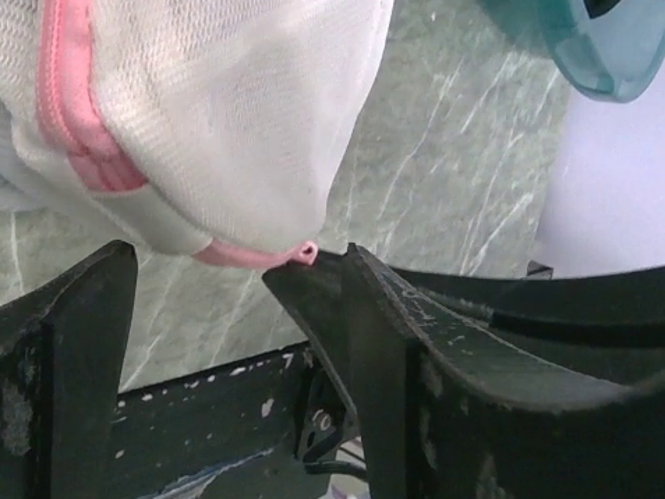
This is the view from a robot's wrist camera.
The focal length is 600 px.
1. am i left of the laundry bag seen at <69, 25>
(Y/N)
N
